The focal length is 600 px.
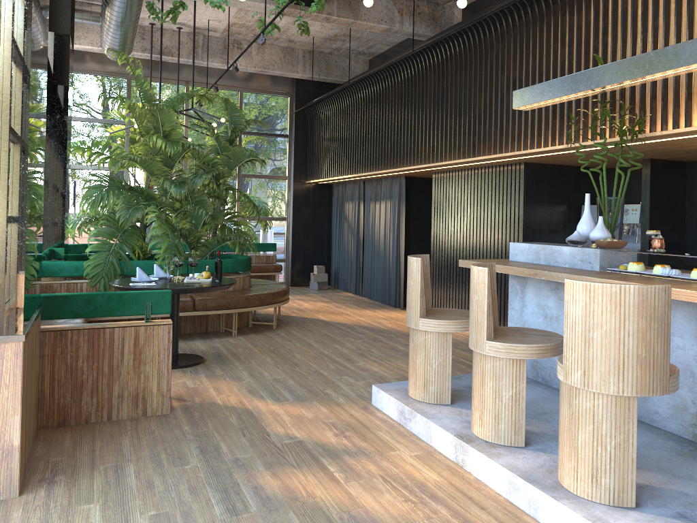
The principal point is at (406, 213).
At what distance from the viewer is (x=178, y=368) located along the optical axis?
5.37m

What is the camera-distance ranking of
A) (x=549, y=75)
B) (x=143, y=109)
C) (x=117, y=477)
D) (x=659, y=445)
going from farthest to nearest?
(x=143, y=109) → (x=549, y=75) → (x=659, y=445) → (x=117, y=477)

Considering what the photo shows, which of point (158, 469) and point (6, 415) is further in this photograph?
point (158, 469)

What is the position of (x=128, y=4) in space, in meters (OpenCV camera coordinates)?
(-2.86, -2.14, 6.20)

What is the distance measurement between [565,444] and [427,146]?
513 centimetres

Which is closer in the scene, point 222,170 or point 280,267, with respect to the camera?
point 222,170

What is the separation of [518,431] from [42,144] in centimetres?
326

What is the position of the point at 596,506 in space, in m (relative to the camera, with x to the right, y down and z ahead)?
(0.83, 1.28, 2.63)

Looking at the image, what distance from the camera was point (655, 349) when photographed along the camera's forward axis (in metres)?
2.61

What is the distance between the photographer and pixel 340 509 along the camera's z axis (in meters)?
2.85

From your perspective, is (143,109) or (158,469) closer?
(158,469)

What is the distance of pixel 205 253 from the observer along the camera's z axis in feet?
25.1

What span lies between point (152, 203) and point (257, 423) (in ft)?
12.7

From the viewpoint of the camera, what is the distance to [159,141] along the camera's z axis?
272 inches

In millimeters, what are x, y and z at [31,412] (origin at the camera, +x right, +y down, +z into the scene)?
(-2111, 1123, 3409)

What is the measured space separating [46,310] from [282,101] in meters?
8.50

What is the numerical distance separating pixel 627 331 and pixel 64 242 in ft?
19.8

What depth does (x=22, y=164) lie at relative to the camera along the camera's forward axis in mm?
2911

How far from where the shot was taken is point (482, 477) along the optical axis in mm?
3185

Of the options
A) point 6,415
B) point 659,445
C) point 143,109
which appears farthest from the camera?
point 143,109

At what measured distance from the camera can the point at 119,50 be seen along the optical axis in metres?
7.39

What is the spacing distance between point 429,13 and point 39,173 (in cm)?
612

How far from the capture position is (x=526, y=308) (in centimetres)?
482
